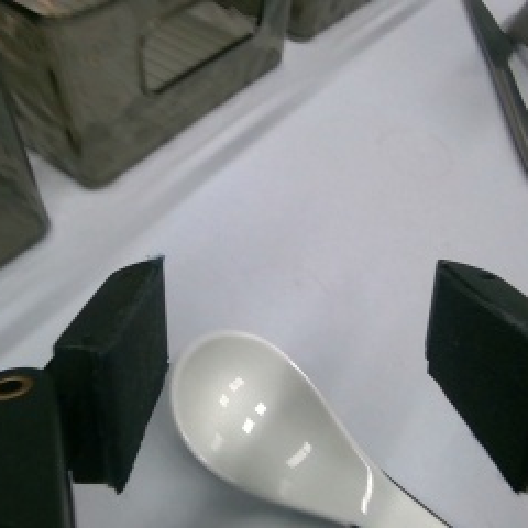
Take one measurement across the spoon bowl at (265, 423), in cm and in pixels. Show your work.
Actual span ≈ 3.4 cm
Edge pixels: (256, 495), (338, 418)
Span in pixels = √((338 − 256)² + (495 − 418)²) = 112 px
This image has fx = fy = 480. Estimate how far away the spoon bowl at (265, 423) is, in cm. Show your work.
Distance = focal length × actual span / span in pixels = 480 × 3.4 / 112 = 14.6 cm
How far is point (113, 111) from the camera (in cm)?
19.2
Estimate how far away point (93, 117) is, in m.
0.19
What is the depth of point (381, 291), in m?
0.19
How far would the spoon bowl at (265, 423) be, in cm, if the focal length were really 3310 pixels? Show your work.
Distance = focal length × actual span / span in pixels = 3310 × 3.4 / 112 = 100.5 cm
